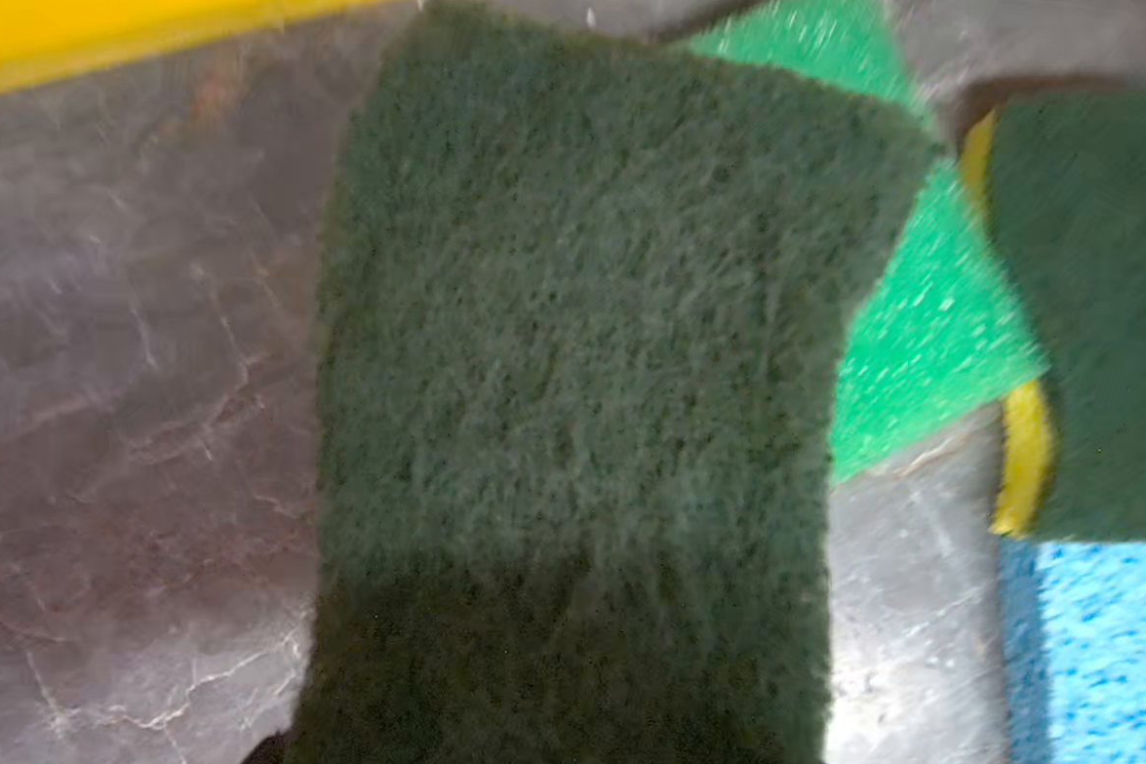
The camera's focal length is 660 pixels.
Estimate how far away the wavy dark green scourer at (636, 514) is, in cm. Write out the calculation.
Real size ≈ 6.2 cm
Edge pixels: (318, 456), (826, 549)
Size in pixels = √((826 - 318)² + (549 - 456)²) = 516 px
Distance = focal length × real size / size in pixels = 660 × 6.2 / 516 = 7.9 cm
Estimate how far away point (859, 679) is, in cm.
18.5
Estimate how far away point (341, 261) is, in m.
0.081
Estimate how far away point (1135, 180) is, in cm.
17.2
